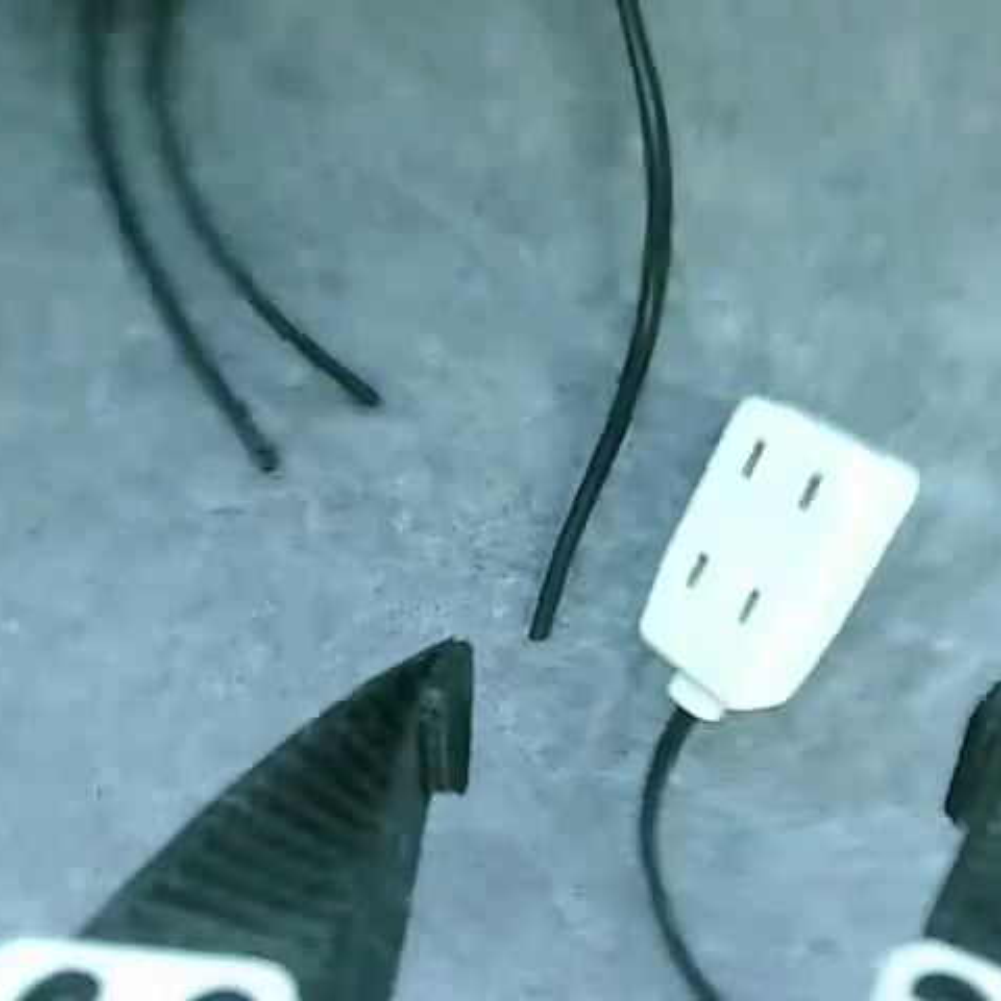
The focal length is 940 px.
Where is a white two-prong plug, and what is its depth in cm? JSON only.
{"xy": [795, 511], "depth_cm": 16.2}
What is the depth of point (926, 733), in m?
0.192
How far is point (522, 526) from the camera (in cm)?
19.7
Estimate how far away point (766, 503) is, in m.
0.166
